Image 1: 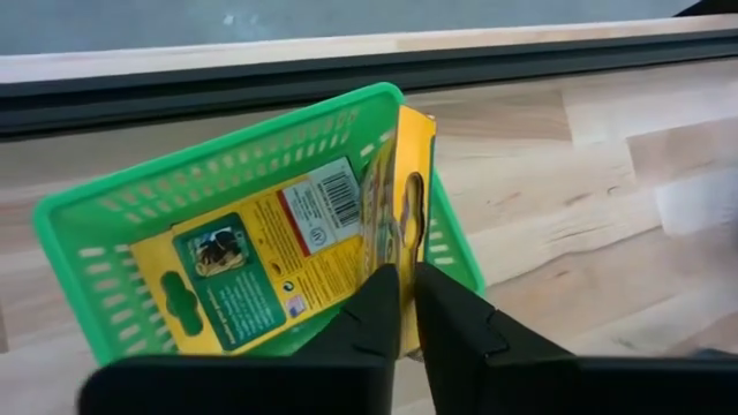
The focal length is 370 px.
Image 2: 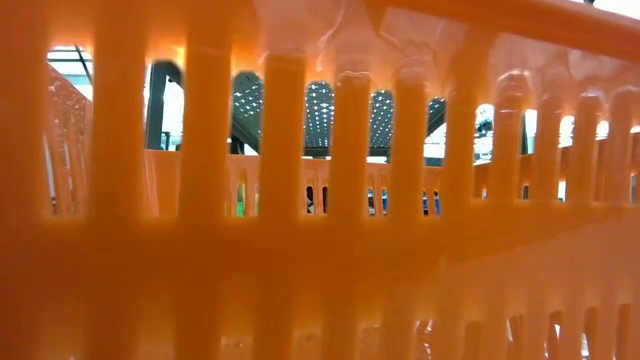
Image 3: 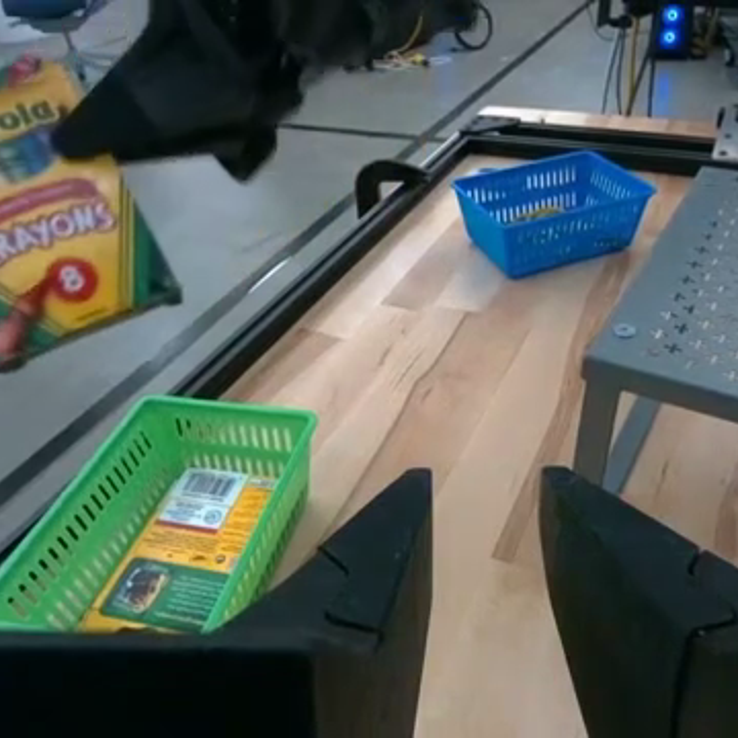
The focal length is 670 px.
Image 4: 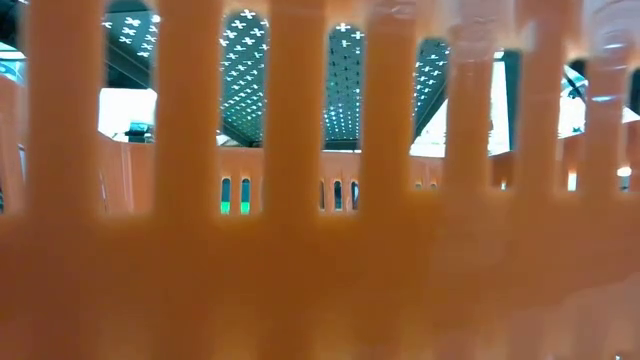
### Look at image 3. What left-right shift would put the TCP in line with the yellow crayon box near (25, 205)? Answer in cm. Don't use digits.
sixteen centimetres to the left

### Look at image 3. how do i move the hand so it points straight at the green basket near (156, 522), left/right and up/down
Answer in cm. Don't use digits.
sixteen centimetres to the left and fifteen centimetres down

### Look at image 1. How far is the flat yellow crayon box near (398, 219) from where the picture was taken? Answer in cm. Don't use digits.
ten centimetres

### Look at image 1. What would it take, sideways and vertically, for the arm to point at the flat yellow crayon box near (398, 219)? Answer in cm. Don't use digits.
zero centimetres to the left and two centimetres up

